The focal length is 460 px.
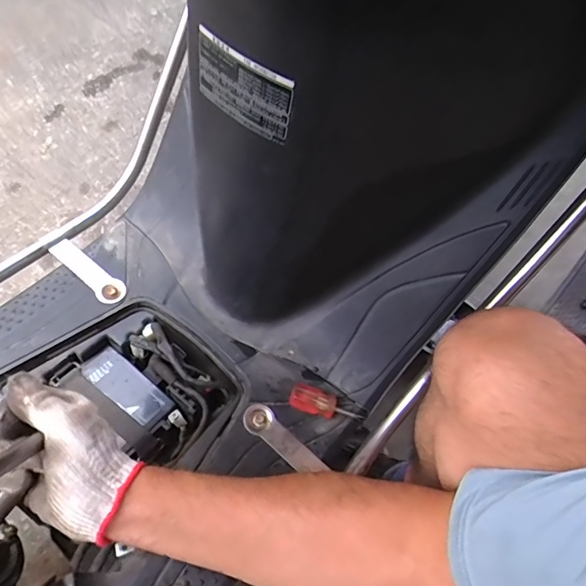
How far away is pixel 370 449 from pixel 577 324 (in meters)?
0.67

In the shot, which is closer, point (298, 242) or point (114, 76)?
point (298, 242)

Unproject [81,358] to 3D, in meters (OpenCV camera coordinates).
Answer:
(-0.247, 0.077, 0.533)

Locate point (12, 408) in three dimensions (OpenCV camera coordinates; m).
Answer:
(-0.211, 0.087, 0.342)

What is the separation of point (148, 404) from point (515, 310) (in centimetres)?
38.9

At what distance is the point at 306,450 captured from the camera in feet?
1.62

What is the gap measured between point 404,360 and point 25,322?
43.7cm

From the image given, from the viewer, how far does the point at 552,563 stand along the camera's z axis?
0.26 m

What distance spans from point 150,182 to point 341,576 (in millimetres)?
504

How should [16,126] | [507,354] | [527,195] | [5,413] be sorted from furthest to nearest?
1. [16,126]
2. [527,195]
3. [5,413]
4. [507,354]

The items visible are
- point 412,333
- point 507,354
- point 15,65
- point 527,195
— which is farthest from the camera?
point 15,65

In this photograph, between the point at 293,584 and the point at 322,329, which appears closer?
the point at 293,584

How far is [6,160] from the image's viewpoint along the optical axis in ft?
3.57

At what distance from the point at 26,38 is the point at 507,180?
1.47 metres

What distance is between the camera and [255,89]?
29.6cm

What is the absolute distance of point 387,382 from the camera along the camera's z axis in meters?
0.53

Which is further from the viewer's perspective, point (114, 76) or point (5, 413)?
point (114, 76)

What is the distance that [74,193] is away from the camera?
104.9 cm

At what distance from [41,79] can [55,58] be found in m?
0.10

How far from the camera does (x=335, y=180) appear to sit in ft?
1.24

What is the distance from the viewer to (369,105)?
28.5 cm

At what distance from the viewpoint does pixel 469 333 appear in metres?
0.34

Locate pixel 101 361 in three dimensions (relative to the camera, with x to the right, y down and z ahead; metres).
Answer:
(-0.227, 0.081, 0.539)
